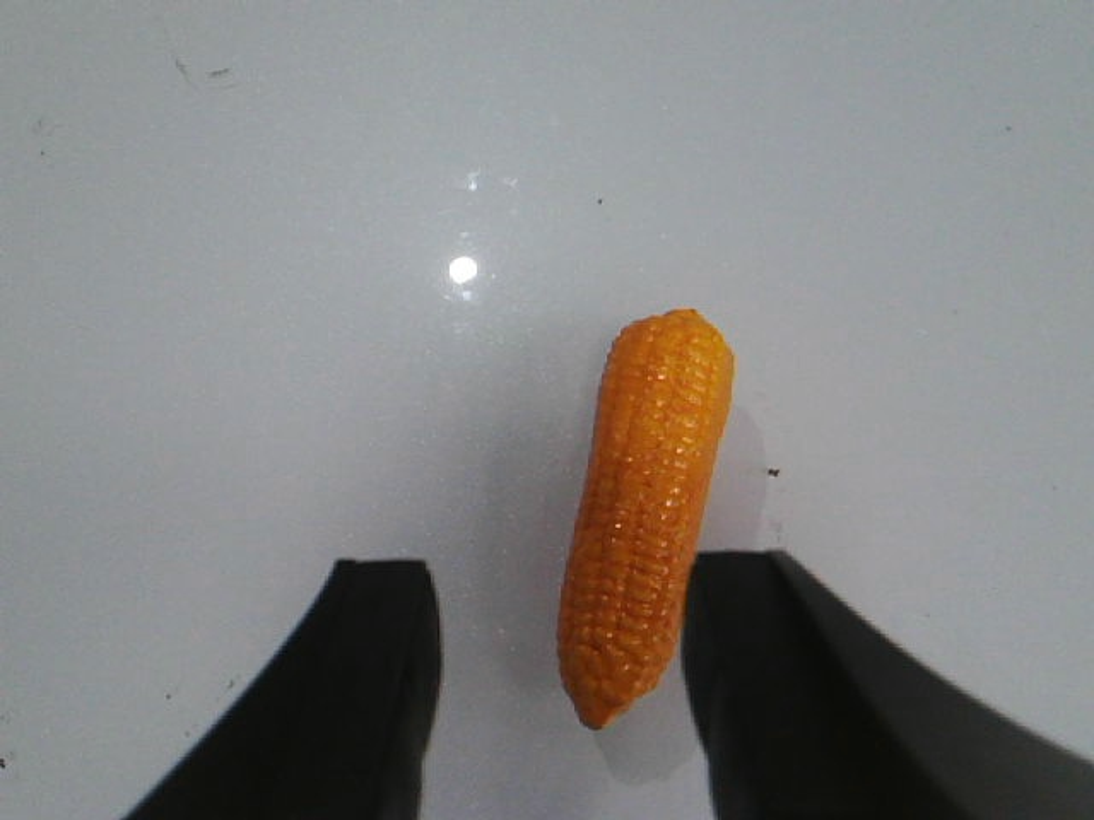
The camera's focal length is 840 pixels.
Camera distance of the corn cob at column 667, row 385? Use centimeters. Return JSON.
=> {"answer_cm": 26.8}
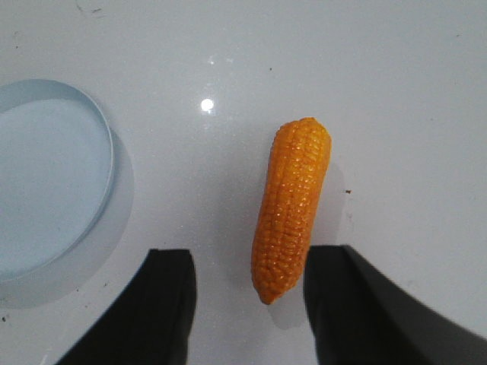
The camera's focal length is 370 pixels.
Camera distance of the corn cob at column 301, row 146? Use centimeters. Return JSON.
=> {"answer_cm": 26.5}
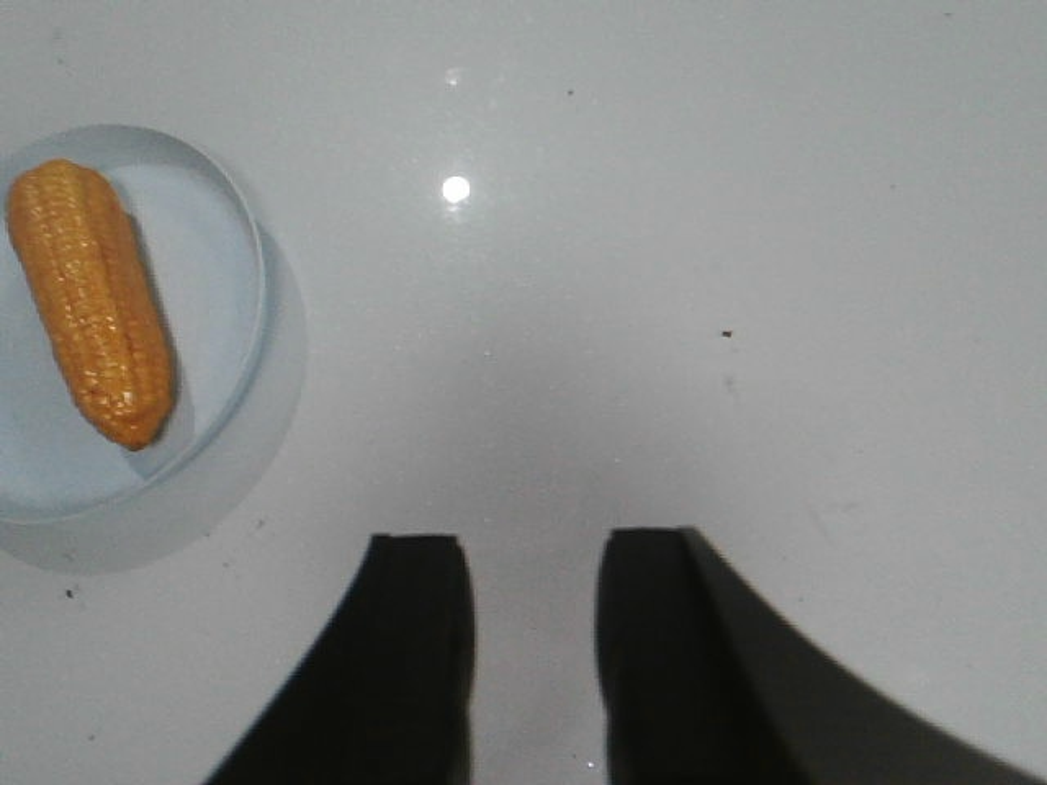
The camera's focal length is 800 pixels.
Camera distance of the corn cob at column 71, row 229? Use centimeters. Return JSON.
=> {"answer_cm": 34.6}
